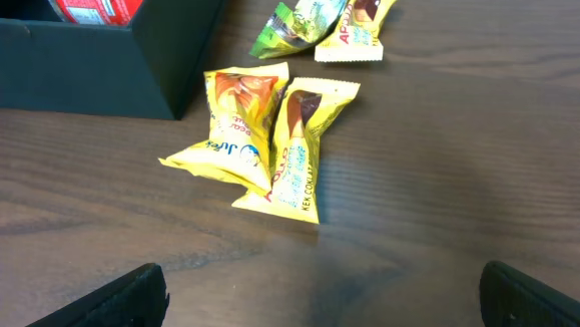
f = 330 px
Vertically, in the gripper's view, how far is the green packet from the jaws' center line? [mm]
65 mm up
Do you know how far the fingertips are from the can? [mm]
roughly 225 mm
In the photo, does the green packet appear to the left of the hand?
yes
What's the approach distance from the fingertips to the green packet? [mm]
roughly 208 mm
